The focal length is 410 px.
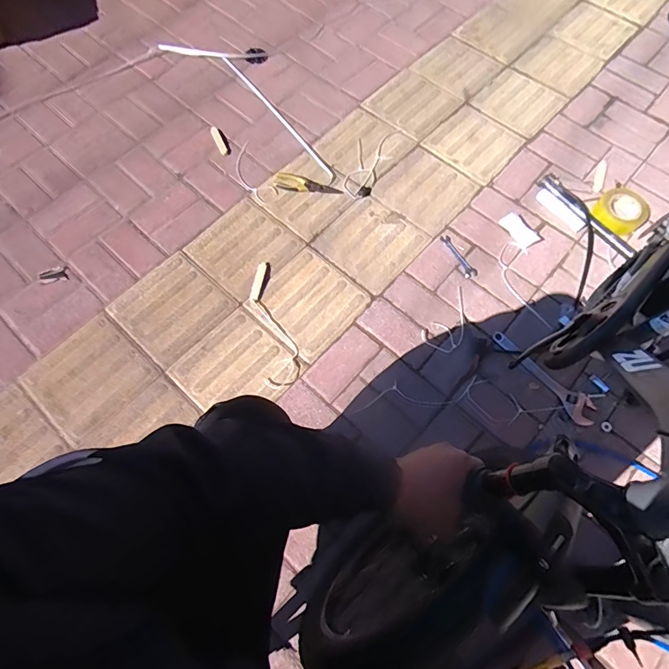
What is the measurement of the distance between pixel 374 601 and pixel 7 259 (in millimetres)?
1207

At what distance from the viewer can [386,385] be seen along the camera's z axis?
0.99 meters

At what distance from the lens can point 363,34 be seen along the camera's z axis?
1.39m

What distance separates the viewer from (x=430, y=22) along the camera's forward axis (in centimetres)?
140.6

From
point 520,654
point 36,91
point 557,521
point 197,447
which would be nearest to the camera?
point 197,447

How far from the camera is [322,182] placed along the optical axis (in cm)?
120.3

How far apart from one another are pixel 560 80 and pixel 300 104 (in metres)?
0.84

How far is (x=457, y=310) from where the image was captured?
105.0 centimetres

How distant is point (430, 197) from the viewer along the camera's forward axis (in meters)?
1.17

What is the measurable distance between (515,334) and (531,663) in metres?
0.67

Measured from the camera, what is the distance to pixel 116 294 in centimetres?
108.8

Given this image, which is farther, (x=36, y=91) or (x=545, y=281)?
(x=36, y=91)

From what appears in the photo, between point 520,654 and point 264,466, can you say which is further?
point 520,654

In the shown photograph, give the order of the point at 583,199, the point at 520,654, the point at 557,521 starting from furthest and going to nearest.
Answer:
the point at 583,199, the point at 520,654, the point at 557,521

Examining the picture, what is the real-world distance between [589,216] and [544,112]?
39.6 cm

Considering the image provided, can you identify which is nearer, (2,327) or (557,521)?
(557,521)

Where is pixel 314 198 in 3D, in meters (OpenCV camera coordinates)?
(-0.058, -0.393, 1.182)

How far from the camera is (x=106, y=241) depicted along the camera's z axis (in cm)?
115.7

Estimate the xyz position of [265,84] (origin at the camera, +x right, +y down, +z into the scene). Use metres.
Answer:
(-0.227, -0.820, 1.344)

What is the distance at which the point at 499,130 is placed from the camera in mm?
1254

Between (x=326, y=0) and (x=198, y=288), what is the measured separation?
1144mm

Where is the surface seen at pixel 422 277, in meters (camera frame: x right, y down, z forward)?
(0.233, -0.150, 1.084)

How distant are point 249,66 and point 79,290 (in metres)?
0.91
